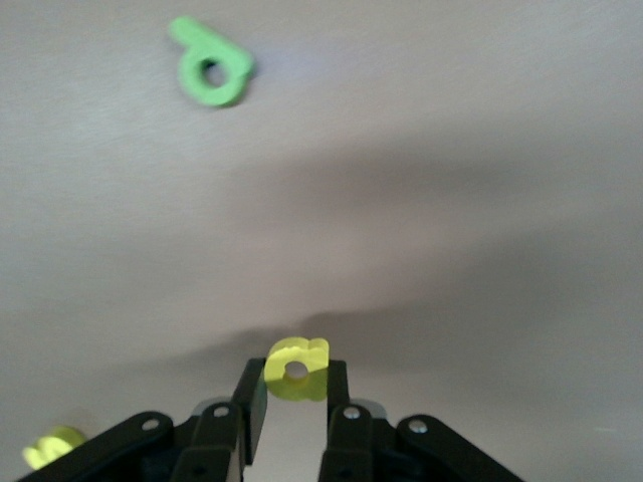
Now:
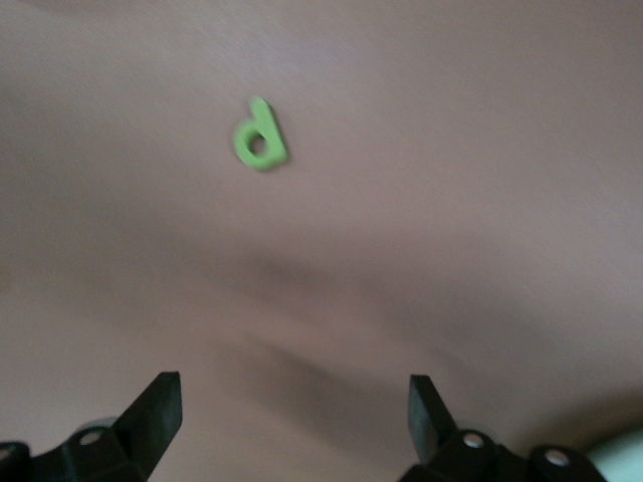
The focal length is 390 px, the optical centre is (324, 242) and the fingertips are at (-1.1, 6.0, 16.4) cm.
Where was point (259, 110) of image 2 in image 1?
[187, 33]
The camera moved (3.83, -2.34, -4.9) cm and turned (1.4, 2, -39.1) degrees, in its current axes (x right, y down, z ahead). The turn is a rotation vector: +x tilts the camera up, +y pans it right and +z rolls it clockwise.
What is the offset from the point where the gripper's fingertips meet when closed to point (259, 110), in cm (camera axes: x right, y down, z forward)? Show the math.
In image 1: (187, 33)
Lens distortion: small
Corrected for the turn = (187, 33) rotated by (-1.4, -2, 39.1) degrees = (334, 0)
Shift in y = 0 - 110 = -110 px
Pixels from centre = 0 - 242 = -242 px
Depth = (focal length × move down - pixels from centre × move ahead) / shift = (390 × (-2.34) - (-242) × (-4.9)) / (-110) = (-912.6 - 1185.8) / (-110) = -2098.4 / (-110) = 19.1 cm
Right of the camera = (x - centre x) × depth / focal length = (259 - 324) × 19.1 / 390 = -3.2 cm
Down from the camera = (y - centre y) × depth / focal length = (110 - 242) × 19.1 / 390 = -6.5 cm
From the fingertips = (right, down, depth) - fingertips = (-3.2, -6.5, 19.1) - (-1.1, 6.0, 16.4) = (-2.1, -12.5, 2.7) cm
Between the fingers? no
